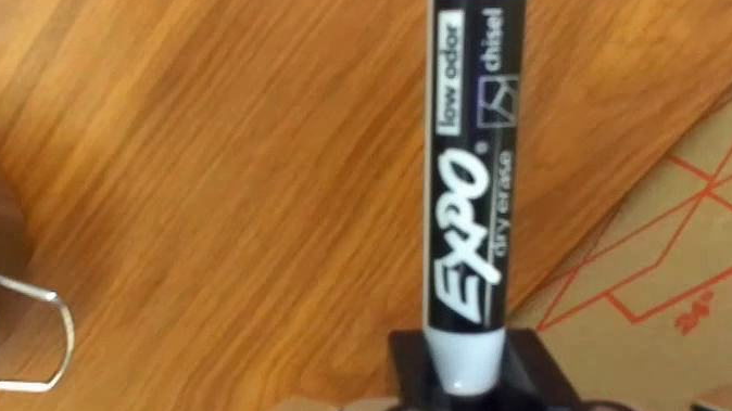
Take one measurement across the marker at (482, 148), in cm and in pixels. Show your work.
Real span ~ 1.6 cm
Endpoints: (426, 147), (516, 149)
Apparent span = sqrt((516 - 426)**2 + (149 - 147)**2) = 90 px
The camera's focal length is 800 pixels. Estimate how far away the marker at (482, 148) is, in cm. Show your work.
Distance = focal length * real span / apparent span = 800 * 1.6 / 90 = 14.2 cm
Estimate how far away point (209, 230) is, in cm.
28.4
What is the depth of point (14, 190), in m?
0.270
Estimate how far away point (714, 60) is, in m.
0.278
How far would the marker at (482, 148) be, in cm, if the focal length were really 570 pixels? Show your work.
Distance = focal length * real span / apparent span = 570 * 1.6 / 90 = 10.1 cm
